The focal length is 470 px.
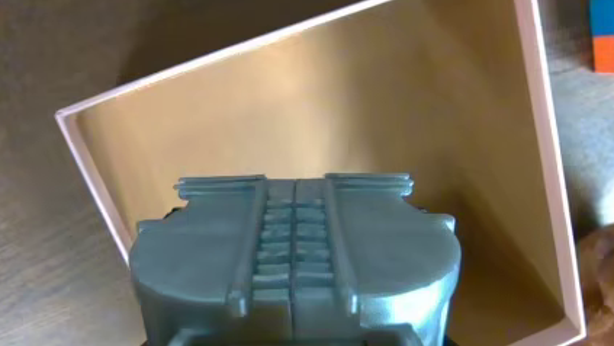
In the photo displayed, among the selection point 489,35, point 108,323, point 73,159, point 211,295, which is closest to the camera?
point 211,295

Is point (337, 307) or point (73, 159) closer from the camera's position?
point (337, 307)

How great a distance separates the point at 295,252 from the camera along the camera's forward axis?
0.240 feet

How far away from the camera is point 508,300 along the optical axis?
271mm

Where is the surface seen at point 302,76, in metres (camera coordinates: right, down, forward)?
(-0.003, -0.056, 0.279)

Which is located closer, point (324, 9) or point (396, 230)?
point (396, 230)

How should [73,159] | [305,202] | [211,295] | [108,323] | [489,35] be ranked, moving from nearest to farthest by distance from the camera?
[211,295], [305,202], [489,35], [73,159], [108,323]

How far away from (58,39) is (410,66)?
0.651 feet

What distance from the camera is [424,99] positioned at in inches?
11.70

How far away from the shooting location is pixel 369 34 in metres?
0.282

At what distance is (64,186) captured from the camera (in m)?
0.267

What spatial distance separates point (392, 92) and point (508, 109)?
80mm

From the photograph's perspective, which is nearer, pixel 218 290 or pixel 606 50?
pixel 218 290

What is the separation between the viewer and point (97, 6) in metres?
0.251

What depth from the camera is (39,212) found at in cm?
26.7

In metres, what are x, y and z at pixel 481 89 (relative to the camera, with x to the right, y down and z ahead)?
(0.091, -0.043, 0.248)

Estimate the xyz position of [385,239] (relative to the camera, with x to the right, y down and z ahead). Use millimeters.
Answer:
(13, 11, 76)

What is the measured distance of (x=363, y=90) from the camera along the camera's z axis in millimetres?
289

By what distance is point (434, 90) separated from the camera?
29.6 centimetres

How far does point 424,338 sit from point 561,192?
0.176 m

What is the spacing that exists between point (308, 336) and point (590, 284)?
30.2cm

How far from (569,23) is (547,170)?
0.146 metres
